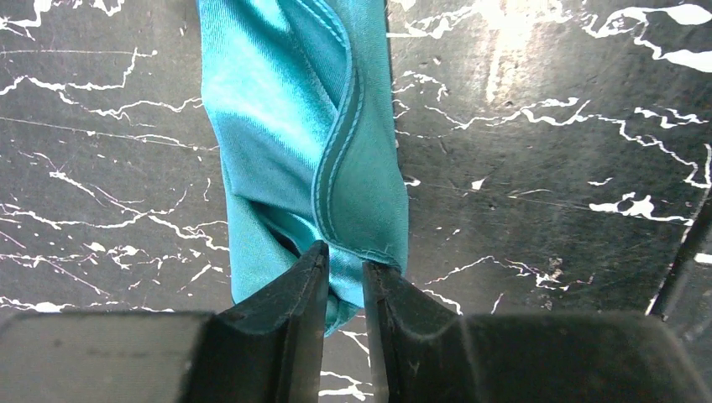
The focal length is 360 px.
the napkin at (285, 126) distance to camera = 6.4 inches.
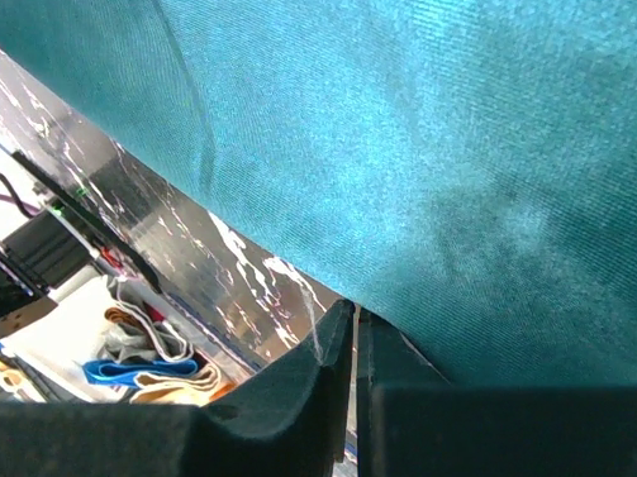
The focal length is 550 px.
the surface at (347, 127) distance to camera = 3.8 inches.
